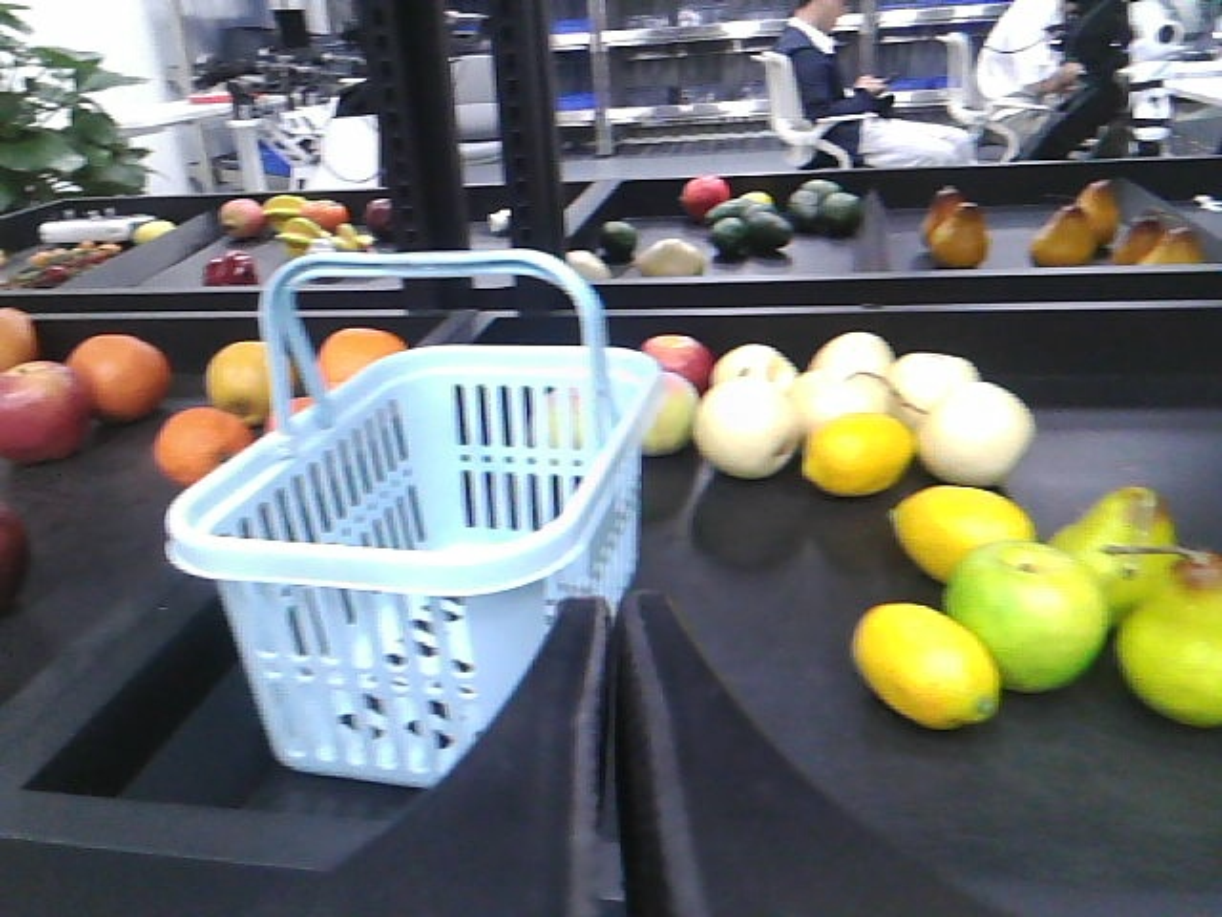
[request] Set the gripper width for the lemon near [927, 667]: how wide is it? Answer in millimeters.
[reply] approximately 55 mm
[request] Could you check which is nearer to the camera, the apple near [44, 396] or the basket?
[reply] the basket
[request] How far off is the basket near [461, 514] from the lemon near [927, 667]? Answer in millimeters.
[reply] approximately 342 mm
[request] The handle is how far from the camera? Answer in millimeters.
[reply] approximately 509 mm
